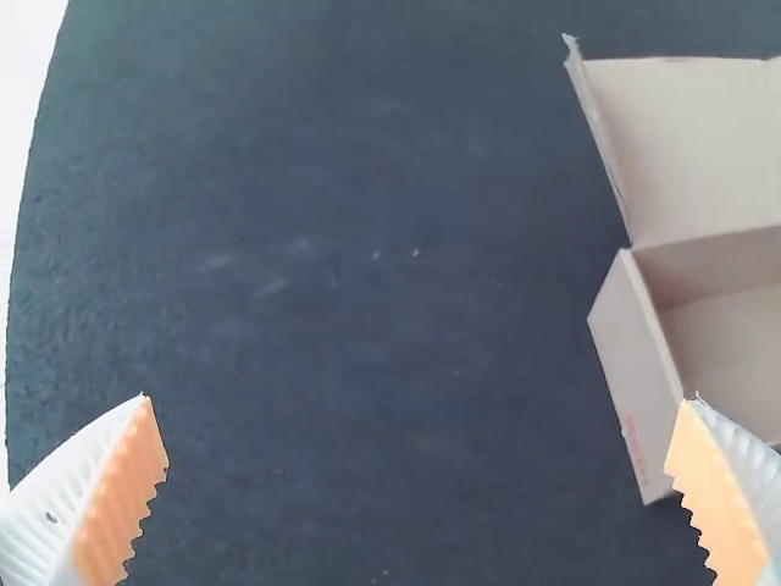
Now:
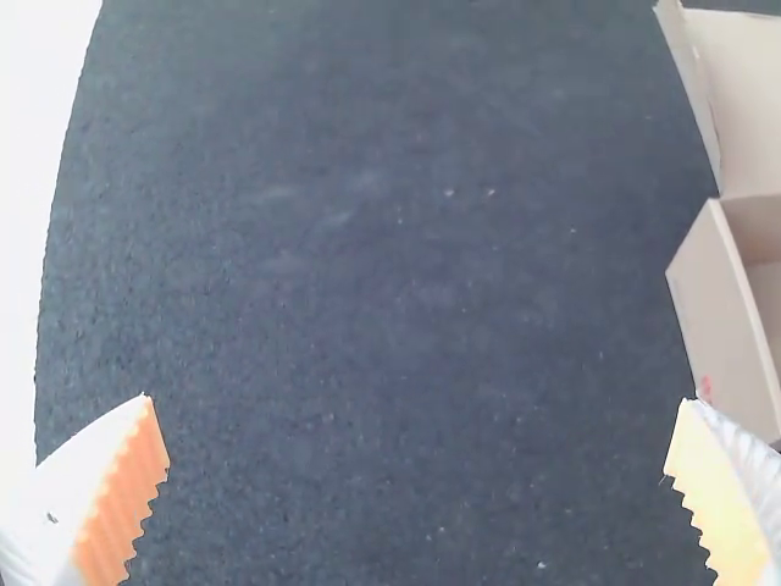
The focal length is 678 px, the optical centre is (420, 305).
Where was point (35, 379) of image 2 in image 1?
[7, 442]
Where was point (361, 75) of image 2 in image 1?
[293, 143]
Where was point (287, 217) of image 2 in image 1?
[228, 285]
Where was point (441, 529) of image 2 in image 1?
[385, 572]
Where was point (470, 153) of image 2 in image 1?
[397, 216]
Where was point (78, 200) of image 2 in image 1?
[34, 271]
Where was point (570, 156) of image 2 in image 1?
[493, 214]
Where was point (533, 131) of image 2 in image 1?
[457, 191]
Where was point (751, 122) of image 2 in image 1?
[664, 172]
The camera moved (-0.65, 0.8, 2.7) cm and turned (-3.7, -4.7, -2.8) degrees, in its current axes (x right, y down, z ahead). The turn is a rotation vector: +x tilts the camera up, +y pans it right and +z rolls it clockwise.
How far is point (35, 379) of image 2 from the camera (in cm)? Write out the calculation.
In image 1: (7, 442)
Lens distortion: too large to triangulate
Estimated depth ~ 37.2 cm
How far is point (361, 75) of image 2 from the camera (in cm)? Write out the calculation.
In image 1: (293, 143)
Lens distortion: too large to triangulate
Estimated depth ~ 45.7 cm
